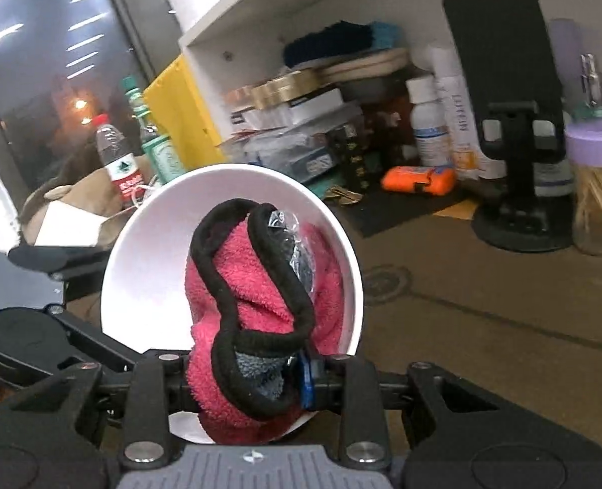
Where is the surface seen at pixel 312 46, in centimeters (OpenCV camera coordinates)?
(2.0, -24.9, 42.7)

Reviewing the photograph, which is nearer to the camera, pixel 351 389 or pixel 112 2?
pixel 351 389

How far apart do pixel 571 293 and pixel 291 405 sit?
0.539ft

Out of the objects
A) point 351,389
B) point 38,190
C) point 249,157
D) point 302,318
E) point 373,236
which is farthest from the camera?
point 38,190

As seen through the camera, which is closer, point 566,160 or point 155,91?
point 566,160

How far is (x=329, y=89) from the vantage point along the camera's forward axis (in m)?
0.377

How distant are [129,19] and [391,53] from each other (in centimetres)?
92.5

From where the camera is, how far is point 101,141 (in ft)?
2.134

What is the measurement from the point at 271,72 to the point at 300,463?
0.523 m

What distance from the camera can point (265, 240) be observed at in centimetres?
11.6

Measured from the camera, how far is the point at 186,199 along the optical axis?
0.170 metres

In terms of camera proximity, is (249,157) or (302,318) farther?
(249,157)

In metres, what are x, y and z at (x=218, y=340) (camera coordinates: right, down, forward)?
(-0.022, 0.027, 0.100)

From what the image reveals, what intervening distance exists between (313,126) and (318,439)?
293 millimetres

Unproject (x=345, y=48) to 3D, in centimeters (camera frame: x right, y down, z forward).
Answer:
(5.6, -22.5, 39.0)

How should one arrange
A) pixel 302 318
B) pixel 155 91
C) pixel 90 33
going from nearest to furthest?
1. pixel 302 318
2. pixel 155 91
3. pixel 90 33

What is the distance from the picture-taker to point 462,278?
214 millimetres

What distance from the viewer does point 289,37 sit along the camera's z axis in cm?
49.3

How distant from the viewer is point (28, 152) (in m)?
0.818

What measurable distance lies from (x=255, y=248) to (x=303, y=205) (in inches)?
1.53

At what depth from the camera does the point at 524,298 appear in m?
0.178

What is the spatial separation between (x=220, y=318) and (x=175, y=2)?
17.83 inches

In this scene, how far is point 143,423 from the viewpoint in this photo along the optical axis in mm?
61
